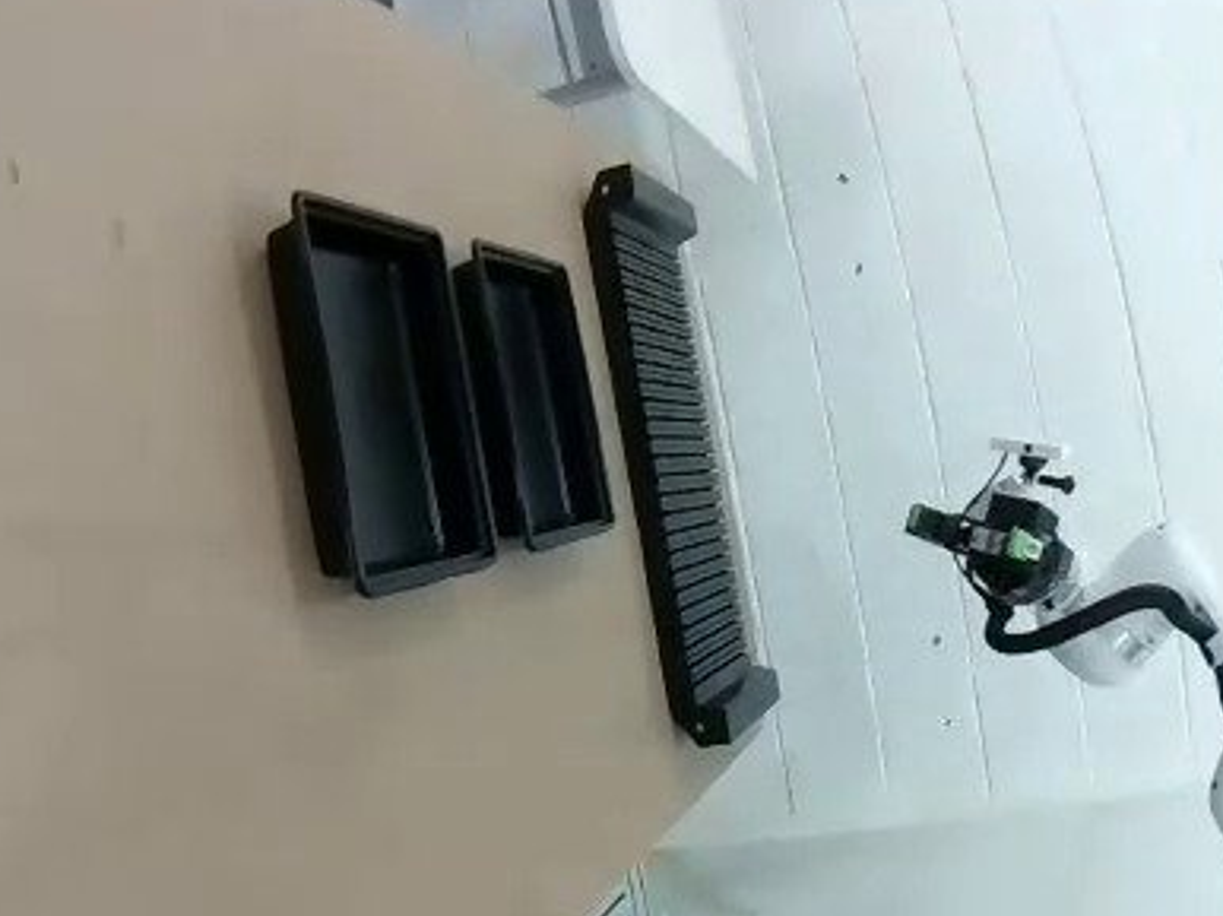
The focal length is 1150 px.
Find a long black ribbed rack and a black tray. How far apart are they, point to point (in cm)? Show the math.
Long black ribbed rack: pixel (641, 220), depth ≈ 91.5 cm
Black tray: pixel (359, 280), depth ≈ 57.0 cm
Difference across the image ≈ 22.5 cm
Depth difference = 91.5 − 57.0 = 34.5 cm
Straight-line distance = √(difference across the image² + depth difference²) = √(22.5² + 34.5²) = 41.2 cm
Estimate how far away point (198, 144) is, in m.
0.460
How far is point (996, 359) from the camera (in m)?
1.895
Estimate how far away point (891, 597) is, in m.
2.042
